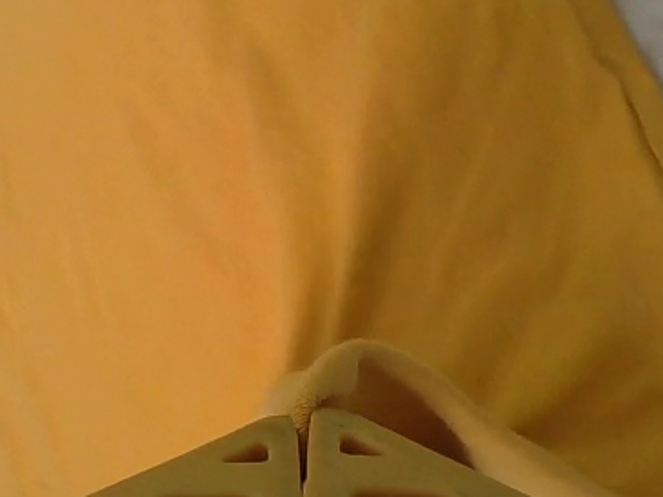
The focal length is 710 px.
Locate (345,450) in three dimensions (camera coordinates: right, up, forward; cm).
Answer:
(0.2, -2.4, 8.6)

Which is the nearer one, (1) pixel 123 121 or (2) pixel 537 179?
(2) pixel 537 179

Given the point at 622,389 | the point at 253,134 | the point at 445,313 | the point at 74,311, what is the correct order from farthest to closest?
the point at 74,311 > the point at 253,134 > the point at 445,313 > the point at 622,389

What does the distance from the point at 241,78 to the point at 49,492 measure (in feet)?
1.080

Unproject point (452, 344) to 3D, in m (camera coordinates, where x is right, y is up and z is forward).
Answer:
(0.041, -0.032, 0.246)

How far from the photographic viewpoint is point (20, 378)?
1.522 ft

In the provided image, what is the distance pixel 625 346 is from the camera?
8.32 inches

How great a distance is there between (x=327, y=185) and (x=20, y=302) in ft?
0.890

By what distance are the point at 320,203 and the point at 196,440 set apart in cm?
15.2

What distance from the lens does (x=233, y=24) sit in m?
0.277

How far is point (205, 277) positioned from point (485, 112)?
0.506 ft

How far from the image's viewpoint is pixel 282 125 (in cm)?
27.1

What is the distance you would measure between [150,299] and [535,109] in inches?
8.46

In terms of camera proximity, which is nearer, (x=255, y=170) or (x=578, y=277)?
(x=578, y=277)

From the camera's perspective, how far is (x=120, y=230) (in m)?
0.358

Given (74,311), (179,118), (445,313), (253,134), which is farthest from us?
(74,311)

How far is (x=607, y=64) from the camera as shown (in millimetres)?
196

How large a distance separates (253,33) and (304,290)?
4.03 inches

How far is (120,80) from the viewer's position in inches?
13.12

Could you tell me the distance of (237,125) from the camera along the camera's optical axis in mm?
287

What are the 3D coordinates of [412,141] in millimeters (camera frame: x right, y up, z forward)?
(27, 36, 235)

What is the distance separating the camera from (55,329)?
42.1cm
